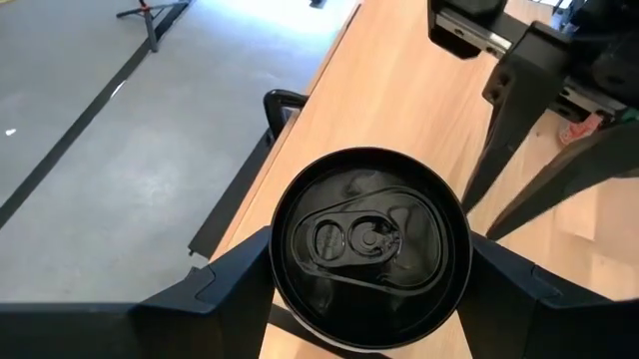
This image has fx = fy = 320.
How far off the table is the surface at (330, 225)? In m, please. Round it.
0.15 m
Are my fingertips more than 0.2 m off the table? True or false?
False
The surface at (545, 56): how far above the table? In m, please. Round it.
0.13 m
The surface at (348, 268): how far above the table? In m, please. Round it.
0.15 m
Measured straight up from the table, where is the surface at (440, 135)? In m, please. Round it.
0.00 m
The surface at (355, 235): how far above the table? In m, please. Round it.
0.15 m
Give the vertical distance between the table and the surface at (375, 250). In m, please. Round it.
0.15 m
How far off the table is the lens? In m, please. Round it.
0.24 m
